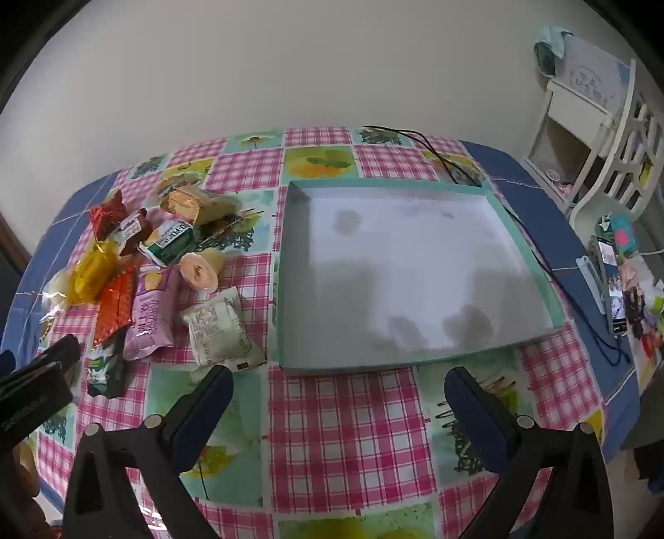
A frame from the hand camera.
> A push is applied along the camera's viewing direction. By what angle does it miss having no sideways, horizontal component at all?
43°
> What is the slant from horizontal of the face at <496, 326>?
5°
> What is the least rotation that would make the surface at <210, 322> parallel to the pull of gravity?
87°
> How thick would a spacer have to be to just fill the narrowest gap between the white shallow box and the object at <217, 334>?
1.2 centimetres
